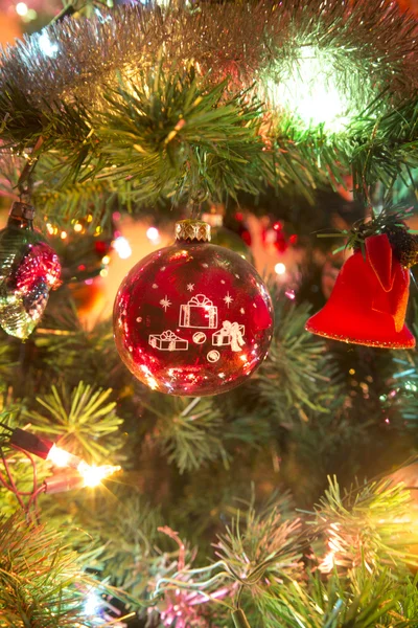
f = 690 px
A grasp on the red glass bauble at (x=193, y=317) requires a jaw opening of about 6 centimetres.
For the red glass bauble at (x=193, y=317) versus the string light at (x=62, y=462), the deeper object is the string light.
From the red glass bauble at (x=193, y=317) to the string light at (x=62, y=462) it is 9 centimetres.
